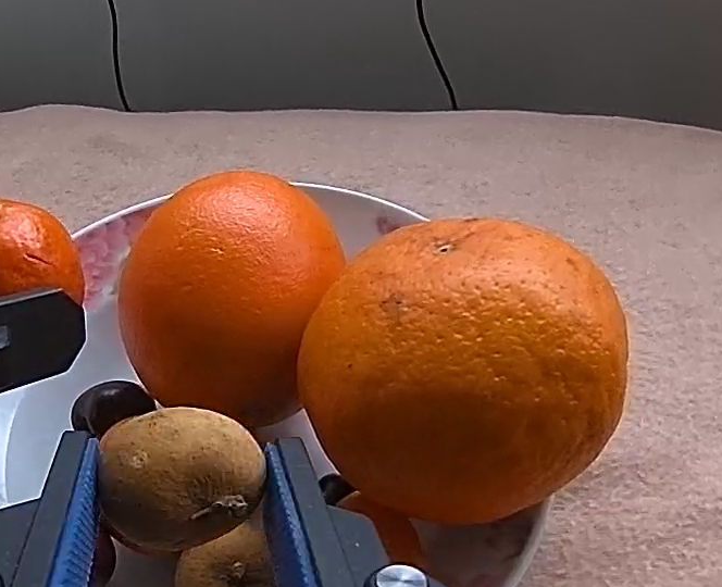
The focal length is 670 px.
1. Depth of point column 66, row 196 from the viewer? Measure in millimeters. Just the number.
282
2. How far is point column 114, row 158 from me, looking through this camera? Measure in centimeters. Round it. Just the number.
30
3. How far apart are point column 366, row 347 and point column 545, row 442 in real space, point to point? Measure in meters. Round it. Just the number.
0.04
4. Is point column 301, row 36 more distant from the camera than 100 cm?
Nope
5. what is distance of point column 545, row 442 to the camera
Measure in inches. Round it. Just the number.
5
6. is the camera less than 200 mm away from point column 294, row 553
Yep
